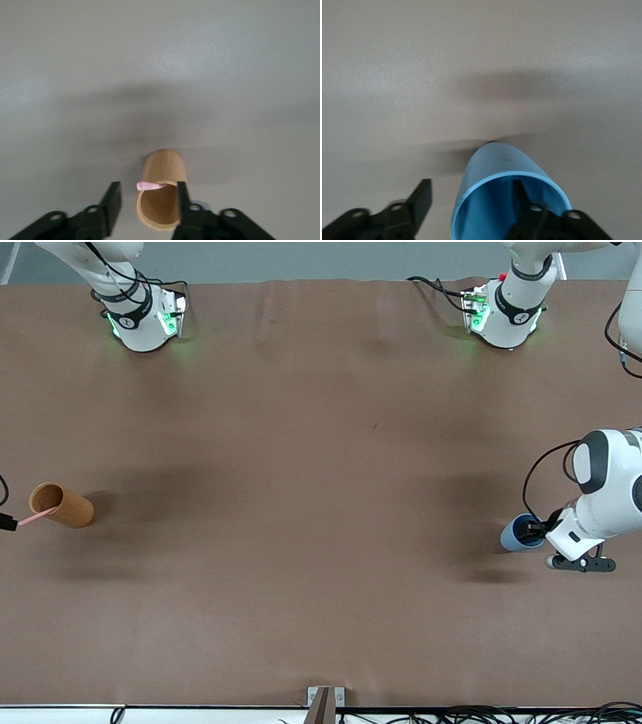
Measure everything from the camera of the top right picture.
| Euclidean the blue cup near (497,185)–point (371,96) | 15.9 centimeters |
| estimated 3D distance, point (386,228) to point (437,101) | 13.0 centimeters |
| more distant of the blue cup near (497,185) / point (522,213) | The blue cup near (497,185) |
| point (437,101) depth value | 20.0 centimeters |
